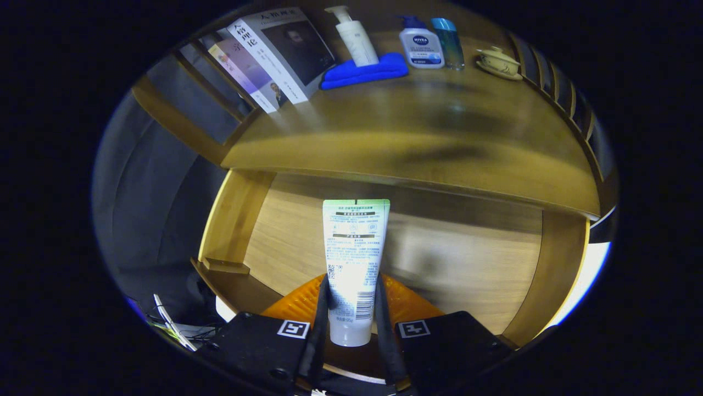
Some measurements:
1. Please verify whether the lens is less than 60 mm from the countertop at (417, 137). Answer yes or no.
No
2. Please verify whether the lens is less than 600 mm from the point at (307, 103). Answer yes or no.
Yes
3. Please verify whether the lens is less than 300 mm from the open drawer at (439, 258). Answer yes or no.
Yes
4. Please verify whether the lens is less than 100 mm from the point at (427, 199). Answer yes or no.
No
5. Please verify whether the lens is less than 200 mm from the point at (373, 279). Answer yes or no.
Yes
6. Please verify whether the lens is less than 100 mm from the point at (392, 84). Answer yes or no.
No
